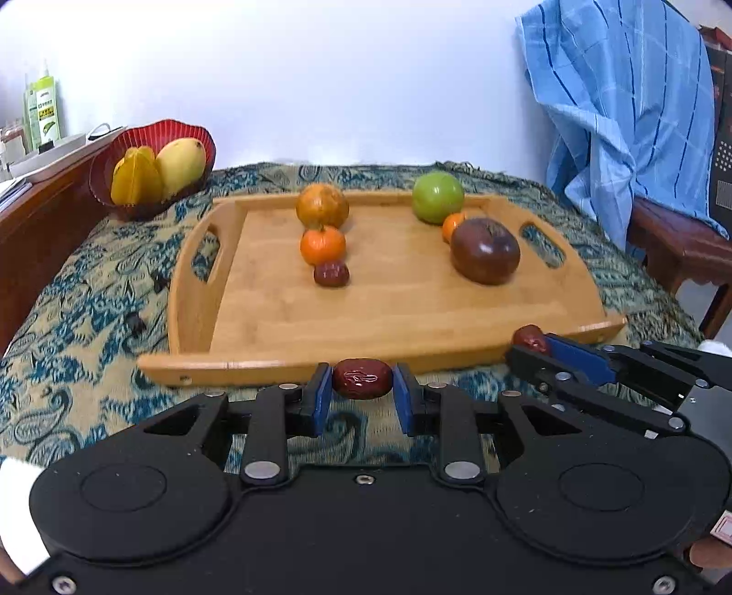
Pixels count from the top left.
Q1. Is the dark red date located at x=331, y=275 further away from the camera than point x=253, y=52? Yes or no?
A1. no

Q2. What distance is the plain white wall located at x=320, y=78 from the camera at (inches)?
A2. 23.1 in

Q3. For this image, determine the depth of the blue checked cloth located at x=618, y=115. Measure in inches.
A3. 19.0 in

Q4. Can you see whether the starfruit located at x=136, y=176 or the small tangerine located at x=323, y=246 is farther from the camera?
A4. the starfruit

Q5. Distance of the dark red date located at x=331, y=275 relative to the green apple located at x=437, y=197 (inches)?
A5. 6.2 in

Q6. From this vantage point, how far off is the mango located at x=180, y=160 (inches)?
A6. 15.9 in

